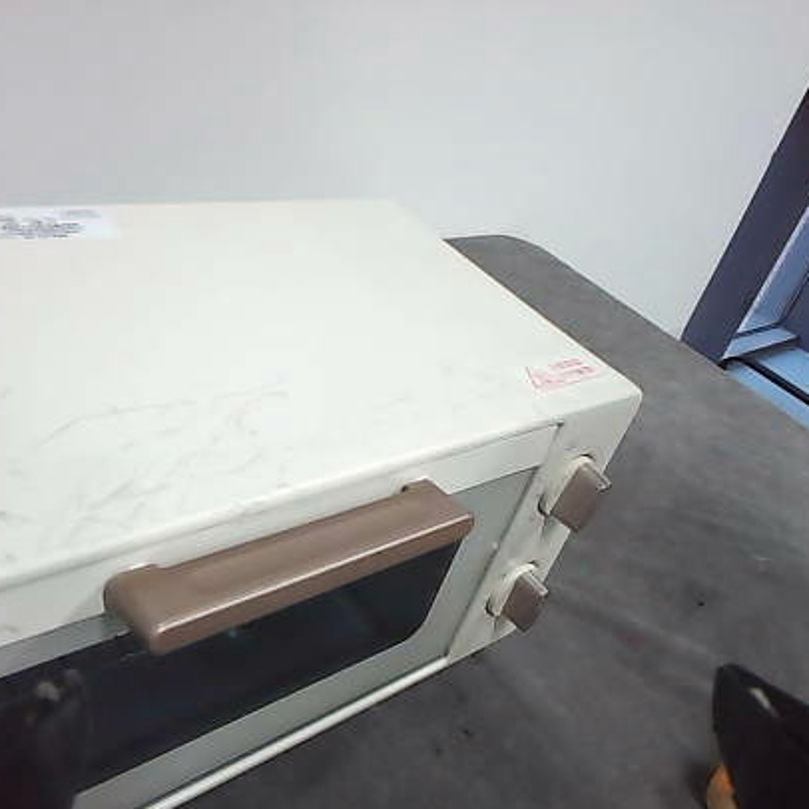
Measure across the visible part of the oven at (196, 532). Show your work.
Physical span ≈ 28.5 cm
Endpoints: (188, 203), (203, 791)
Span in pixels = √((203 - 188)² + (791 - 203)²) = 588 px
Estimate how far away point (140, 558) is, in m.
0.273
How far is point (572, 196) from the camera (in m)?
1.241
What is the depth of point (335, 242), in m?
0.477
